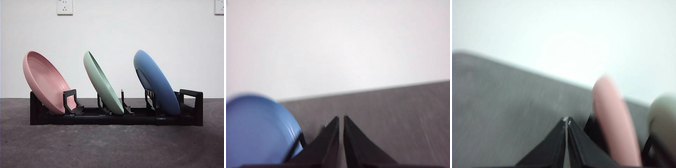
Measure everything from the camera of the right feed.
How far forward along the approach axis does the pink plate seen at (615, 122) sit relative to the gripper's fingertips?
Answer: 0.092 m.
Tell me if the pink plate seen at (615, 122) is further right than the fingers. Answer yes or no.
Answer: Yes.
